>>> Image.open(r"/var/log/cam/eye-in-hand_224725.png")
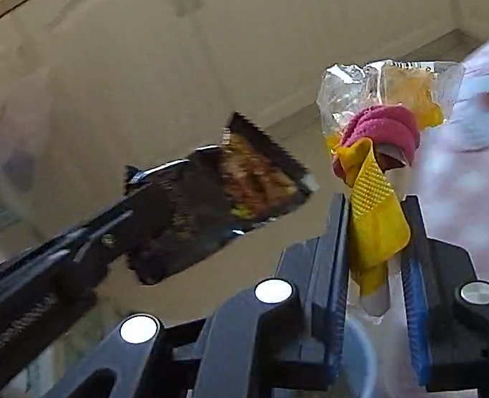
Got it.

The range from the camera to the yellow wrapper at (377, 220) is 10 centimeters.
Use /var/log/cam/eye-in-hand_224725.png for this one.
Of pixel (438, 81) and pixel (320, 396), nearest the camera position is pixel (438, 81).
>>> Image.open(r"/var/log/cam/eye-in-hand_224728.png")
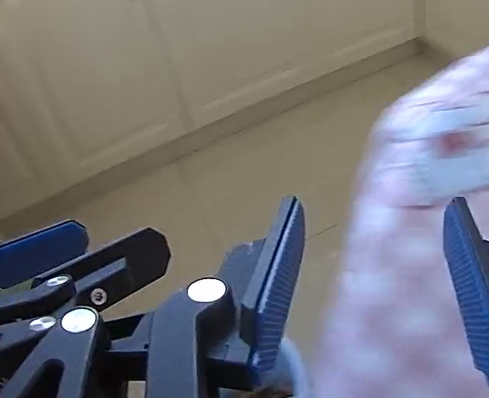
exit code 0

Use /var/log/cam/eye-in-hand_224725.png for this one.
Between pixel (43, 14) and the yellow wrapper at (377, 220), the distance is 112 centimeters.
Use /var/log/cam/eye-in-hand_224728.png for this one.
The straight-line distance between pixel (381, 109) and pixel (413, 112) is 114 centimeters.
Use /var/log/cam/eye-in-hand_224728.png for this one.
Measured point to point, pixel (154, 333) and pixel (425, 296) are 12 centimeters apart.
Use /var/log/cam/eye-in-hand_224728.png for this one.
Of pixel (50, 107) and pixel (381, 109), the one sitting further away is pixel (381, 109).
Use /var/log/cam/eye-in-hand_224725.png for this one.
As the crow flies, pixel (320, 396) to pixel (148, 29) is 94 centimeters.
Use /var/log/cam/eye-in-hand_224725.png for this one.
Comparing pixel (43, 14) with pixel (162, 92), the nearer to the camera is pixel (43, 14).
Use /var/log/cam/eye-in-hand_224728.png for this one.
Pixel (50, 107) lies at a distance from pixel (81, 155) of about 18 centimeters.
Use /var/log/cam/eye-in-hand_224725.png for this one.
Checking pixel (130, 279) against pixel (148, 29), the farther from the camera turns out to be pixel (130, 279).
